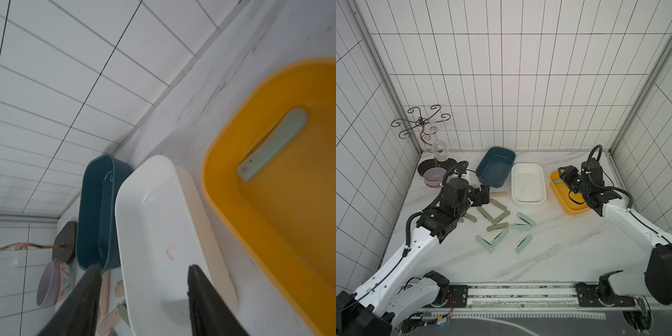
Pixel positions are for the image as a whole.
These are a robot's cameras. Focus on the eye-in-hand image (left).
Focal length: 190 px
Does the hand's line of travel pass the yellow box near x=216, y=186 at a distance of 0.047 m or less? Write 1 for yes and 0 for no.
0
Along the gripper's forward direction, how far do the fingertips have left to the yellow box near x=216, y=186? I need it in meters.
0.13 m.
